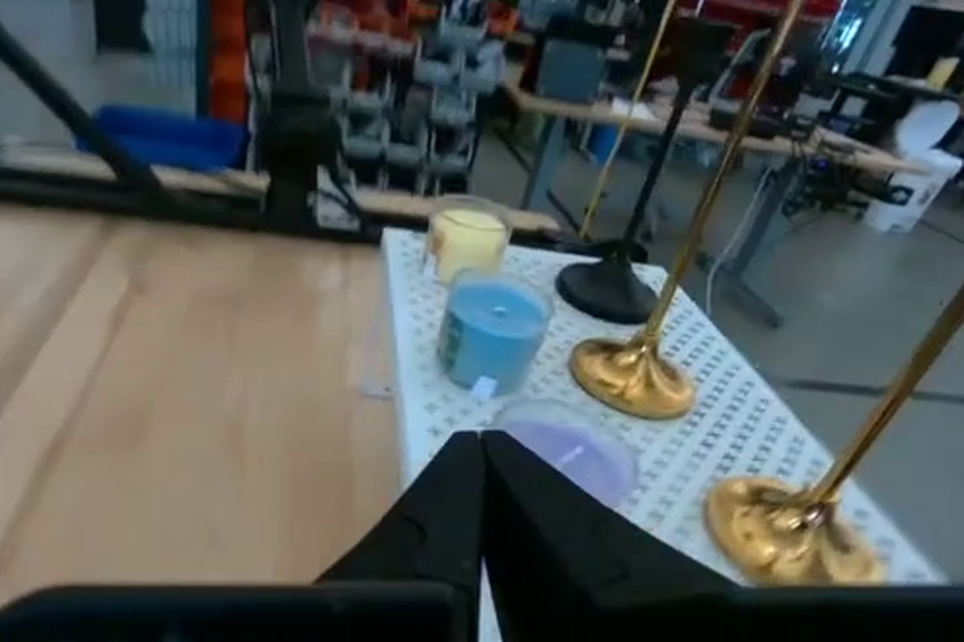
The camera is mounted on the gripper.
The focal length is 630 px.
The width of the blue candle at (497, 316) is four centimetres.
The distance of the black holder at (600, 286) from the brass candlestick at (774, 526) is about nineteen centimetres.
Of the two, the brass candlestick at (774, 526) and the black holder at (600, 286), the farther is the black holder.
